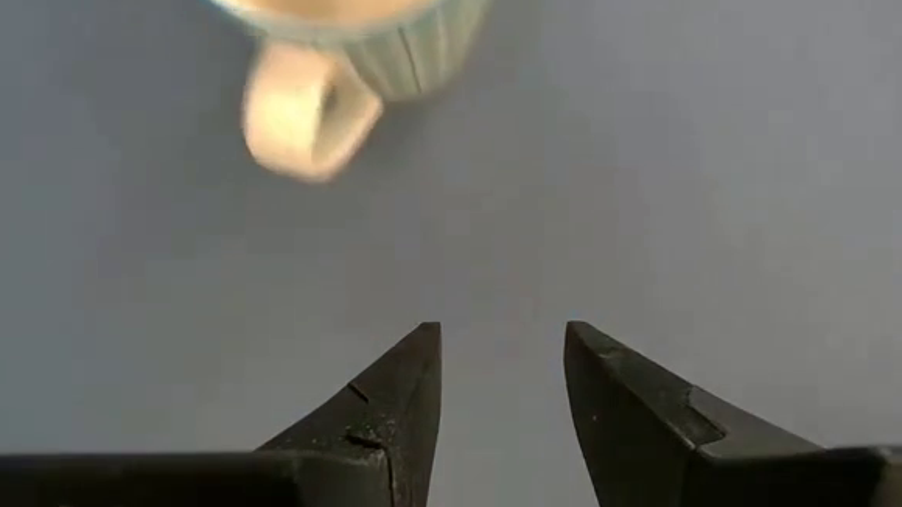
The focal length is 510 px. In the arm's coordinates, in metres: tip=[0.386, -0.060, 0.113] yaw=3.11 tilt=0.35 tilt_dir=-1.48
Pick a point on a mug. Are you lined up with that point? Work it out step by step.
Mug: pixel (346, 31)
Spot straight below the gripper: (507, 307)
Gap right in the picture: about -0.039 m
Gap up in the picture: about 0.073 m
Picture right, in the arm's axes = (cos(yaw), sin(yaw)) = (cos(3.11), sin(3.11)) = (-1.000, 0.032)
Picture up, in the arm's axes = (-sin(yaw), cos(yaw)) = (-0.032, -1.000)
Move = gap right * picture right + gap up * picture up = -0.039 * (-1.000, 0.032) + 0.073 * (-0.032, -1.000) = (0.037, -0.074) m
Target = tip + move = (0.386, -0.060) + (0.037, -0.074) = (0.423, -0.134) m
Distance to move = sqrt(0.037^2 + (-0.074)^2) = 0.083 m
Lined up (within 0.02 m)? 0.083 >= 0.02, so no
